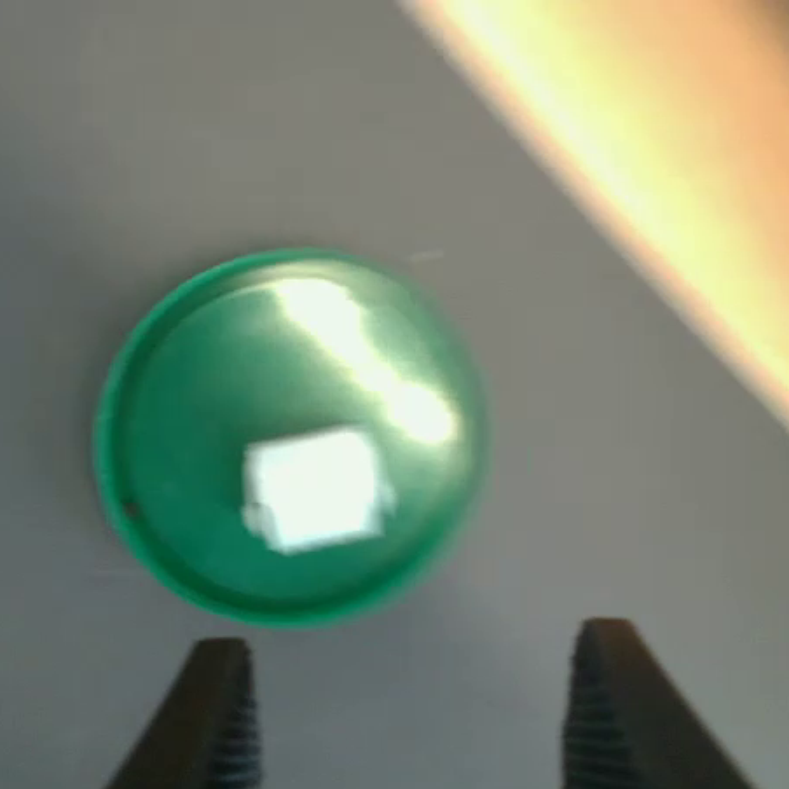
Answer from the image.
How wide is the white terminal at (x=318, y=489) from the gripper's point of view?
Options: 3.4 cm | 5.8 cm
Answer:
3.4 cm
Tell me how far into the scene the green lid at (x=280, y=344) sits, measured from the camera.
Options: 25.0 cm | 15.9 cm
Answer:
25.0 cm
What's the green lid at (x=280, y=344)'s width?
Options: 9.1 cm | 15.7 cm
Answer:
9.1 cm
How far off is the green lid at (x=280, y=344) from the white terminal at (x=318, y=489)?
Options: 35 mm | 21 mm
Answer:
35 mm
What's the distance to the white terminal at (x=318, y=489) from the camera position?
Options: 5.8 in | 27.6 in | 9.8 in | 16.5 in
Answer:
9.8 in
